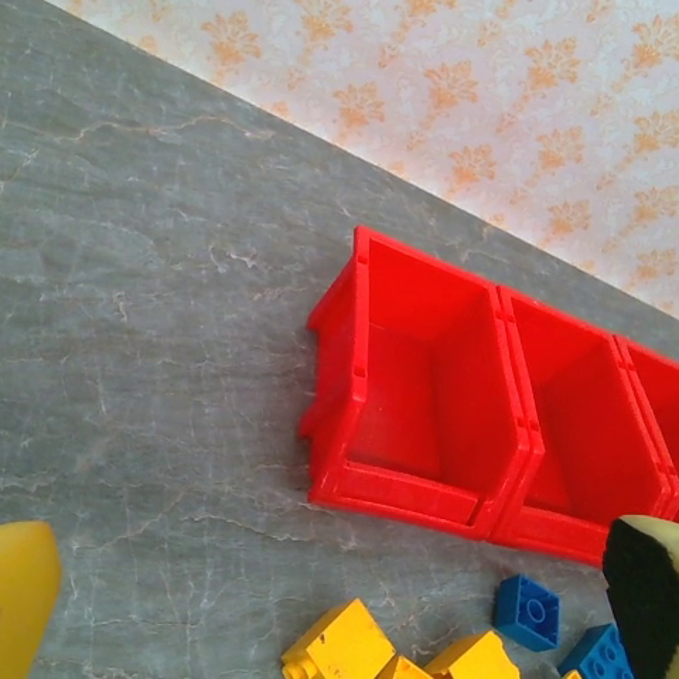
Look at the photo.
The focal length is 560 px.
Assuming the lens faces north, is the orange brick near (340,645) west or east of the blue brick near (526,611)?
west
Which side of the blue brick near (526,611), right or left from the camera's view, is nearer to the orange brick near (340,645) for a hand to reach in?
left
